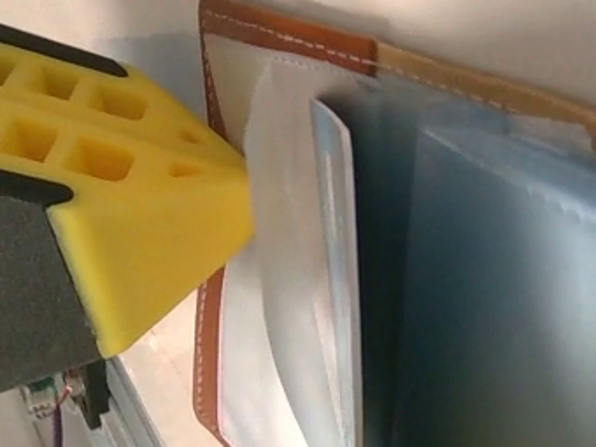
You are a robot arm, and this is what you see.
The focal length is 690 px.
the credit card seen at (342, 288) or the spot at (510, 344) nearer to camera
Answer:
spot at (510, 344)
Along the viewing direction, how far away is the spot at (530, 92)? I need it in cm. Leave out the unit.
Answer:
7.7
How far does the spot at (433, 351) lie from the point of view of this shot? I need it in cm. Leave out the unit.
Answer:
8.8
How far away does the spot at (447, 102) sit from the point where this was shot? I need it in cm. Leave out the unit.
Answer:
8.8
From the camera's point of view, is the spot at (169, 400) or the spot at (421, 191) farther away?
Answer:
spot at (169, 400)
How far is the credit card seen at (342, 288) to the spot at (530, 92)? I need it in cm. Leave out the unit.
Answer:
4.3
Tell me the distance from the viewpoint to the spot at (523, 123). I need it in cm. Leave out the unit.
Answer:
7.8
